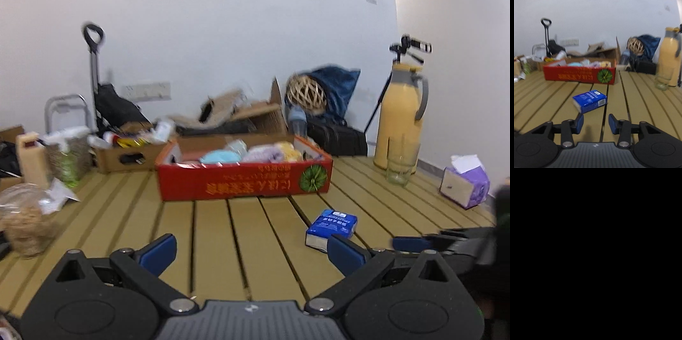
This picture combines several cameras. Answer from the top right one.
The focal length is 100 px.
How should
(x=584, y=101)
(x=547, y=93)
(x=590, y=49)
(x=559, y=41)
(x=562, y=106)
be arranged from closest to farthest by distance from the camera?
(x=584, y=101) < (x=562, y=106) < (x=547, y=93) < (x=590, y=49) < (x=559, y=41)

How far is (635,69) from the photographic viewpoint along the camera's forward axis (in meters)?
0.579

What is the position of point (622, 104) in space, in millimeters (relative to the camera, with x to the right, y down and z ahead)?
(67, 56, 253)

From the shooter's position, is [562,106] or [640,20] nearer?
[562,106]

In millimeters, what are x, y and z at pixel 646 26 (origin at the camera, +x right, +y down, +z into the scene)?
(585, -713, 901)

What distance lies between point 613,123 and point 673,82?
0.476 metres

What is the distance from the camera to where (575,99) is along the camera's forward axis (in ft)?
0.755

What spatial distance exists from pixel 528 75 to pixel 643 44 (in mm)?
1034

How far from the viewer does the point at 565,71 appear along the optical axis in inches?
14.85

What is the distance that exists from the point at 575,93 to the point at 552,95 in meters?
0.079

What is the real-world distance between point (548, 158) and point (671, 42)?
0.554 meters

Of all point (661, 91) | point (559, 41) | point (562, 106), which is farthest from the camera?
point (559, 41)

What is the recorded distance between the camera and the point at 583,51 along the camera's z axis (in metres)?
1.132

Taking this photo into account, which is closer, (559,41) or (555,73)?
(555,73)

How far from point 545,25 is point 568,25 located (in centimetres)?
31.7

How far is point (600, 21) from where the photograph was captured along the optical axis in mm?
960

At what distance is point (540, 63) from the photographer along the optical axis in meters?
0.587

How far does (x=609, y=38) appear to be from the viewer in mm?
1035

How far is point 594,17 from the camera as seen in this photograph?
3.114 feet

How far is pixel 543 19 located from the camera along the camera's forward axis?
723mm

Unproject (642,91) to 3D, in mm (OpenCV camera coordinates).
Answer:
(165, 27, 329)

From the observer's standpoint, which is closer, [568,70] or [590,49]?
[568,70]

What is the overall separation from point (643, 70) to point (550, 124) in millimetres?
630
